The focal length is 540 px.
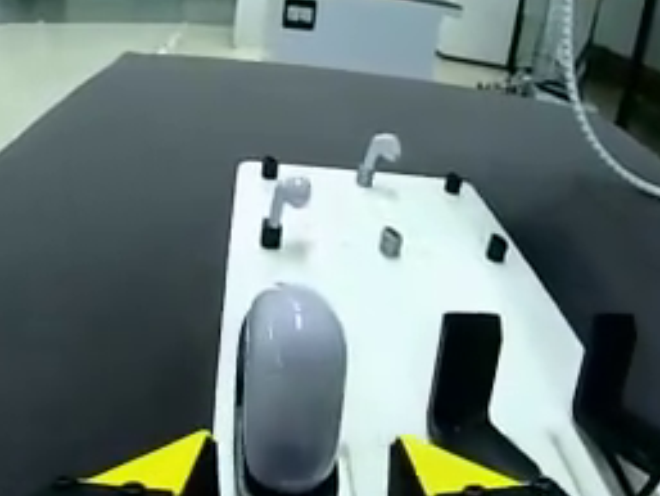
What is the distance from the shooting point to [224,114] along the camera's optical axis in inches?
18.24

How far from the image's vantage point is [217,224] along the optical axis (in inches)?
11.41

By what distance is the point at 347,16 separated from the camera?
232.5cm

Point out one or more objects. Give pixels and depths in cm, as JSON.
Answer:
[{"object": "case", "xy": [291, 384], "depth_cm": 11.4}]

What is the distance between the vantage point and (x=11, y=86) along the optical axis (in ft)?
8.697

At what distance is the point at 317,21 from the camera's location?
2318mm

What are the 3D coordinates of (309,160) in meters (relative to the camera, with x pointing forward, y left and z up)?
(0.386, 0.015, 0.063)

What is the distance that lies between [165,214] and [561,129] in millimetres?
486

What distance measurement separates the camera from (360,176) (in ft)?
1.111

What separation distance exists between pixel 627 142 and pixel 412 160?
1.226ft

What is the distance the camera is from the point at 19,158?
0.340m

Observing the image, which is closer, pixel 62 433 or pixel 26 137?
pixel 62 433

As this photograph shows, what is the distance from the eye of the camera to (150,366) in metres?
0.192

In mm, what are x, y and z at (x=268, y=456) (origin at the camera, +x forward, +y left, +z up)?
(115, 14, -47)

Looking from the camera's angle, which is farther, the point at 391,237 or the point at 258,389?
the point at 391,237

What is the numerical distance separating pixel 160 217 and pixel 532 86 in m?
3.142

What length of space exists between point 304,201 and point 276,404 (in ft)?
0.489

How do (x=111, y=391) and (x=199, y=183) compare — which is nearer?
(x=111, y=391)
